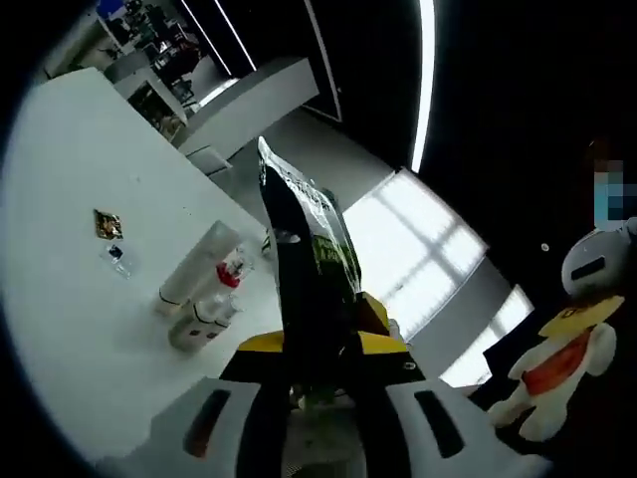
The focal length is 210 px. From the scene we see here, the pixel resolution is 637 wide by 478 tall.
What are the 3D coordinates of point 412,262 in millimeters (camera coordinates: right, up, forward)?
(1118, -305, 2460)

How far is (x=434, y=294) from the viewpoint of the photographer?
2.265 meters

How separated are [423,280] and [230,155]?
10.610 feet

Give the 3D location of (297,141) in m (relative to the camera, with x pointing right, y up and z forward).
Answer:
(-0.459, 1.684, 3.408)

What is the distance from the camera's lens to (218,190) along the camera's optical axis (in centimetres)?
116.8

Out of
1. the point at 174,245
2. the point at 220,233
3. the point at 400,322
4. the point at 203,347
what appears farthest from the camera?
the point at 400,322

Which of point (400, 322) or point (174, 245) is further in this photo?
point (400, 322)

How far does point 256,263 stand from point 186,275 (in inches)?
26.57

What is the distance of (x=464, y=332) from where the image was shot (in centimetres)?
196.0

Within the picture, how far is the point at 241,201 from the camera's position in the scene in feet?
10.421

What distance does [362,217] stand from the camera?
279.8 centimetres

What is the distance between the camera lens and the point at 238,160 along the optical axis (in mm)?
3478

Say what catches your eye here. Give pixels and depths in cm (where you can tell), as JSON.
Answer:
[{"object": "white tube", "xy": [197, 263], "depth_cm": 24.4}, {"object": "red cap", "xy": [227, 276], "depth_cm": 28.7}, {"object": "small gold sachet", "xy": [108, 223]}, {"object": "stuffed toy", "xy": [560, 367]}, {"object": "flat dark packet", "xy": [311, 261]}, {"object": "white table", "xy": [71, 330]}]

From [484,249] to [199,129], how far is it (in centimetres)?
415.5

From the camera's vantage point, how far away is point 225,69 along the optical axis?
3982mm

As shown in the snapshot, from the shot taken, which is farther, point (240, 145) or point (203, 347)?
point (240, 145)

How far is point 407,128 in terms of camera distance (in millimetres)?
2492

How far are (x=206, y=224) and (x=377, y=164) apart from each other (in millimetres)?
2860
